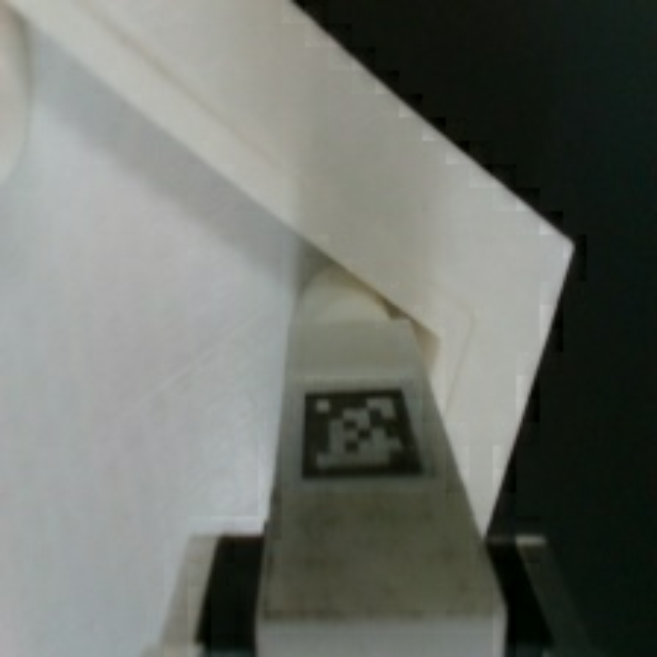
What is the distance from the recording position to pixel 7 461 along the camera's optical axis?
148 mm

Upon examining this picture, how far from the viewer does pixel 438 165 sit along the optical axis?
11.4 cm

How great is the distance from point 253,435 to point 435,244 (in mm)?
70

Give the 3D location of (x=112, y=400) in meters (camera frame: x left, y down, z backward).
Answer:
(0.069, 0.014, -0.147)

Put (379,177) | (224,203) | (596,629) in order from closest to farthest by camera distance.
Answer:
1. (379,177)
2. (224,203)
3. (596,629)

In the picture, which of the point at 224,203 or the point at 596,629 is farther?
the point at 596,629

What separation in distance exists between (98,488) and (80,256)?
1.70 inches

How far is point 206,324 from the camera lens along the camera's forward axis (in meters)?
0.144

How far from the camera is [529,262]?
0.393ft

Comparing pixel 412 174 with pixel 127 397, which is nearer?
pixel 412 174

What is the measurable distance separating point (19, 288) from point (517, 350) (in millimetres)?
144

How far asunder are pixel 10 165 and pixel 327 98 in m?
0.089

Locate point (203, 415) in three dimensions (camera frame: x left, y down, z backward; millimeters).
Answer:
(42, 17, -149)

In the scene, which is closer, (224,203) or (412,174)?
(412,174)

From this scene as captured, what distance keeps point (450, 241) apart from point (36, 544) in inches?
5.60

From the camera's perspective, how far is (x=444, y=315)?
120mm

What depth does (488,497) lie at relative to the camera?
5.12 inches

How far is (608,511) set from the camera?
0.548 ft

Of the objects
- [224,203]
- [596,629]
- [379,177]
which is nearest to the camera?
[379,177]

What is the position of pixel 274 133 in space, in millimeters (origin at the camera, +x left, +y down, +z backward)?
(14, -25, -110)

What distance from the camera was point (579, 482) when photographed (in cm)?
16.4

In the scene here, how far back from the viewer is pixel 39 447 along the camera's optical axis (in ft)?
0.484
